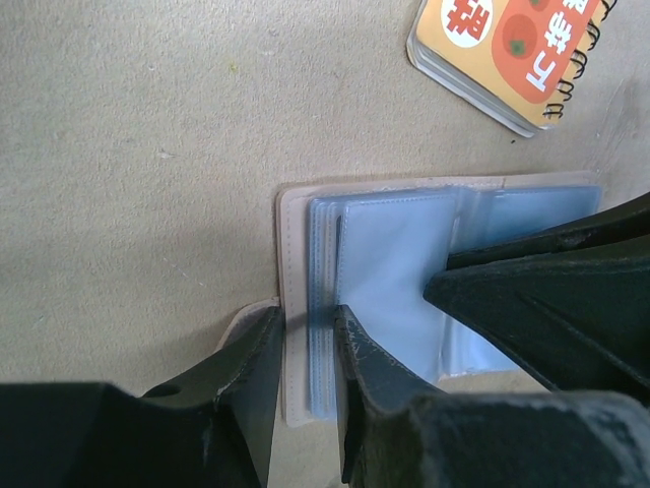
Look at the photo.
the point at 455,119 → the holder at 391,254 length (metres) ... 0.062
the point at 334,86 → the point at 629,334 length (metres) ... 0.123
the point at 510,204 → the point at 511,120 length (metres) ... 0.036
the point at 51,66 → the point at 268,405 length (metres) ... 0.107
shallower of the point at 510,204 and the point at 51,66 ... point at 51,66
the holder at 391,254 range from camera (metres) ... 0.155
